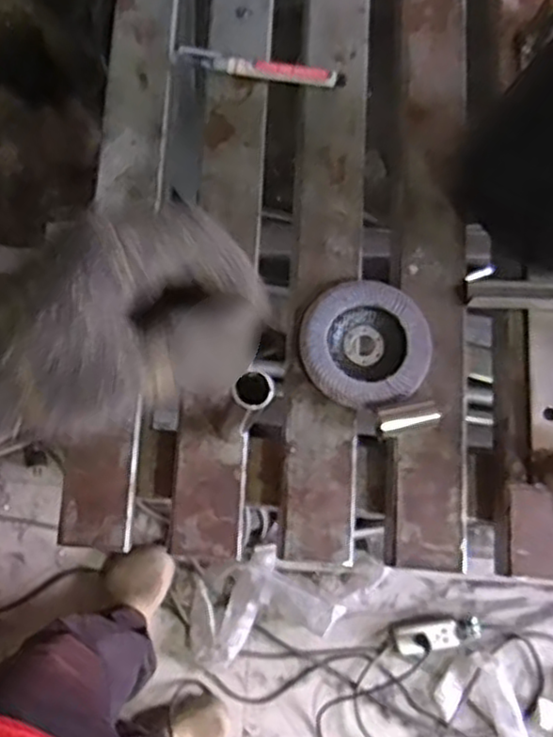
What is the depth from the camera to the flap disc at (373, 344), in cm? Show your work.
Edge pixels: (298, 344), (433, 344)
Physical span across the view ≈ 9.4 cm
Apparent span = 433 - 298 = 135 px
Focal length ≈ 720 px
Depth = focal length * physical span / apparent span = 720 * 9.4 / 135 = 50.1 cm
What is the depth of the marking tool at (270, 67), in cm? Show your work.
Edge pixels: (174, 54), (344, 83)
Physical span across the view ≈ 13.1 cm
Apparent span = sqrt((344 - 174)^2 + (83 - 54)^2) = 172 px
Depth = focal length * physical span / apparent span = 720 * 13.1 / 172 = 54.8 cm
